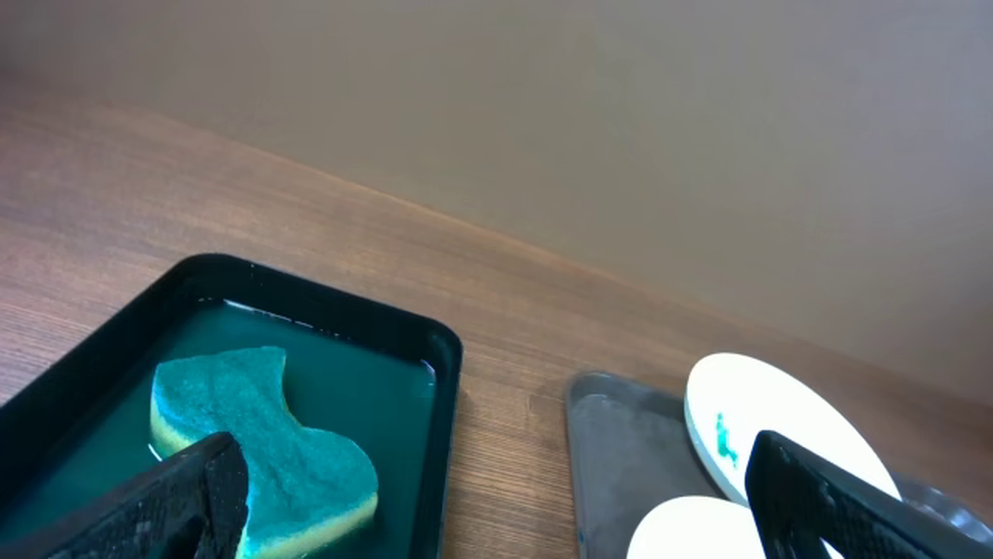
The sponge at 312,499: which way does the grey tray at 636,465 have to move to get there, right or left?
left
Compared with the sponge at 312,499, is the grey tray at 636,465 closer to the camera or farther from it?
farther
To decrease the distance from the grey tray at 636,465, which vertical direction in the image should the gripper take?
down
